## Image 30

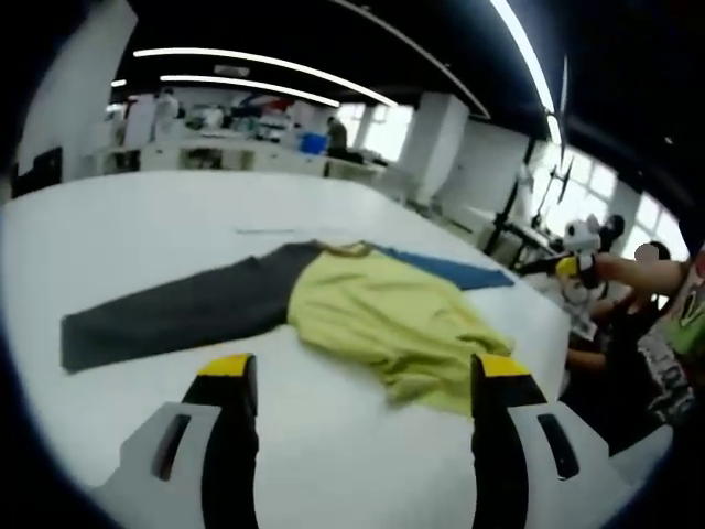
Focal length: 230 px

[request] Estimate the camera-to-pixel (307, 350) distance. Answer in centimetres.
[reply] Roughly 23 centimeters.
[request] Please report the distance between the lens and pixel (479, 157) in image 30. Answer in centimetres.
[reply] Roughly 400 centimeters.
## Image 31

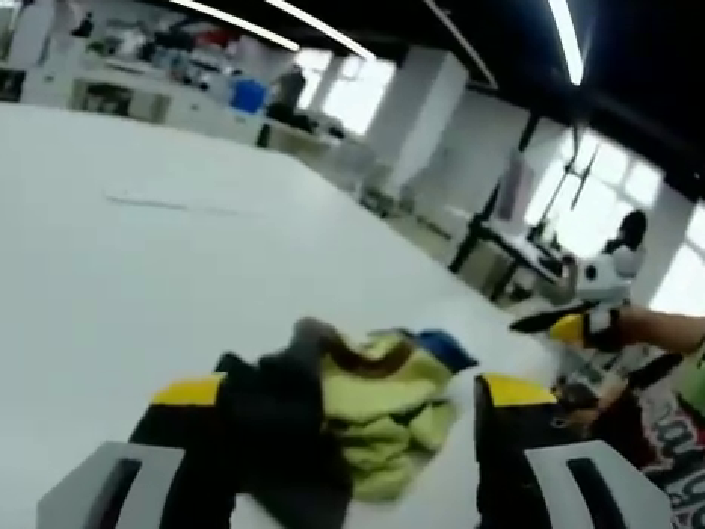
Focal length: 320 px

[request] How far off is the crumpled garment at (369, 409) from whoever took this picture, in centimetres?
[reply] Roughly 22 centimeters.
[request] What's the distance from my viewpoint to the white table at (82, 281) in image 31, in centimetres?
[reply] Roughly 23 centimeters.
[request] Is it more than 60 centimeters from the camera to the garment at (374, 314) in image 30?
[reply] Nope.
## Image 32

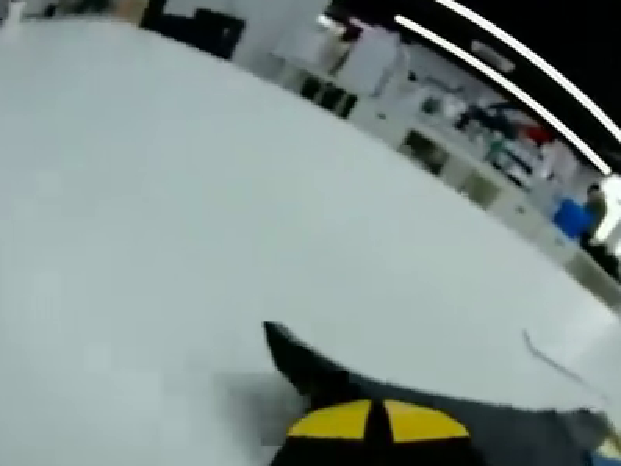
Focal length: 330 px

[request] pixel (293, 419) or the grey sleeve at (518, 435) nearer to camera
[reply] Pixel (293, 419).
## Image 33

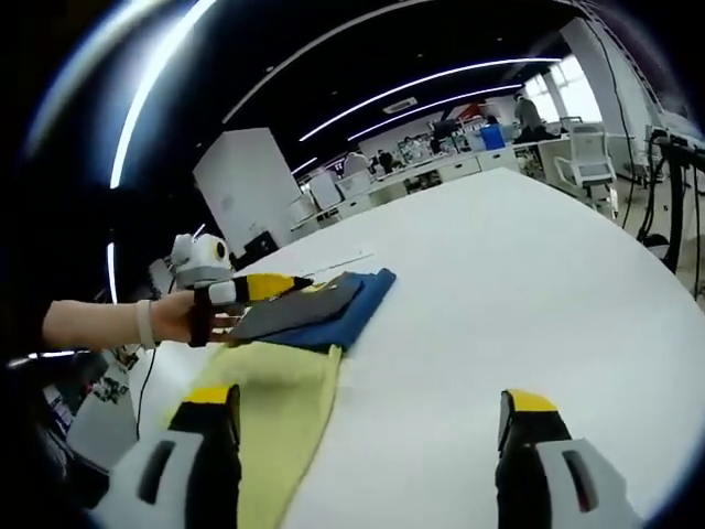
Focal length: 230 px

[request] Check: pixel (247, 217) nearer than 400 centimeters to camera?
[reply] Yep.
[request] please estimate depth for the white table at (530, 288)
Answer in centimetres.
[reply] Roughly 19 centimeters.
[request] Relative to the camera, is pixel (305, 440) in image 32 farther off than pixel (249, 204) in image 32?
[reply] Nope.
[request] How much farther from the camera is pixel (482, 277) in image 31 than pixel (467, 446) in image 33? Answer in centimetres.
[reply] 185 centimeters.
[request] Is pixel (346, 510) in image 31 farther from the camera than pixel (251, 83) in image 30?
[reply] Nope.
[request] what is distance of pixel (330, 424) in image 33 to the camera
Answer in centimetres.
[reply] Roughly 17 centimeters.
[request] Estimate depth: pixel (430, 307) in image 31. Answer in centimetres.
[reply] Roughly 56 centimeters.
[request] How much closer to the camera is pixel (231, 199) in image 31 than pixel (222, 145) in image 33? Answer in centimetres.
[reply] 168 centimeters.
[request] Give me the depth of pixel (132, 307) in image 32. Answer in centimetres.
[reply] Roughly 18 centimeters.
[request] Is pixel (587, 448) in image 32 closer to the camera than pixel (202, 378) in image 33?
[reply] Yep.
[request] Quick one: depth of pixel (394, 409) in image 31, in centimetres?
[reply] Roughly 23 centimeters.
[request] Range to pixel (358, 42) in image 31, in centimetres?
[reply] Roughly 464 centimeters.
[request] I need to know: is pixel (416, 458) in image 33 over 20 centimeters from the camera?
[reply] Nope.
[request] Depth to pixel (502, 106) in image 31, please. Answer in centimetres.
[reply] Roughly 402 centimeters.
